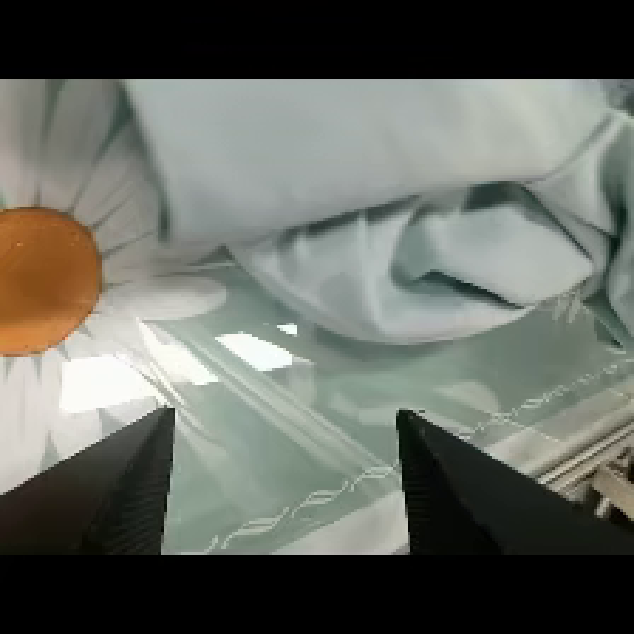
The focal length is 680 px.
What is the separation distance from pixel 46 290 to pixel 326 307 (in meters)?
0.100

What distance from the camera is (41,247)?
0.163 metres

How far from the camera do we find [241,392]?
22.8cm

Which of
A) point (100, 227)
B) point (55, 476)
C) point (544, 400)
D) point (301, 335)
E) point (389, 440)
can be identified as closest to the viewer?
point (55, 476)

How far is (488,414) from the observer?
1.207ft

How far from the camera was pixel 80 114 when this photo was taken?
159 mm

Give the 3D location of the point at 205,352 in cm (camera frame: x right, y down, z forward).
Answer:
(-2.8, 0.8, 21.0)

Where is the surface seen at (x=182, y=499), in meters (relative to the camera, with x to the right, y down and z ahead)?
(-0.038, 0.057, 0.226)

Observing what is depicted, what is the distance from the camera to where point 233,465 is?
23.7 cm

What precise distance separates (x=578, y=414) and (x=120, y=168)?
39.3 centimetres

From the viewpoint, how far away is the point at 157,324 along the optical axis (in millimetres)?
194

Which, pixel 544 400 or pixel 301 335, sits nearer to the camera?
pixel 301 335

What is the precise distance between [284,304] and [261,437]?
1.95 inches

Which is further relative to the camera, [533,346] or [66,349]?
[533,346]

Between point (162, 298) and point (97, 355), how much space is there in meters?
0.024

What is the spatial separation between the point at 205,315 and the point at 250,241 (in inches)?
1.03

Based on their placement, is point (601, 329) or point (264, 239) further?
point (601, 329)

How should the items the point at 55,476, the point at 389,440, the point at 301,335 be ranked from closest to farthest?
the point at 55,476, the point at 301,335, the point at 389,440

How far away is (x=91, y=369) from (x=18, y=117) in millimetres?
67

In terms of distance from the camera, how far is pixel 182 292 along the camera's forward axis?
196mm

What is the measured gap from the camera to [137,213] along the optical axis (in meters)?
0.177

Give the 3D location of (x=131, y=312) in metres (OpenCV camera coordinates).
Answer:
(-0.045, -0.004, 0.186)

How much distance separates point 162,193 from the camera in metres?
0.180
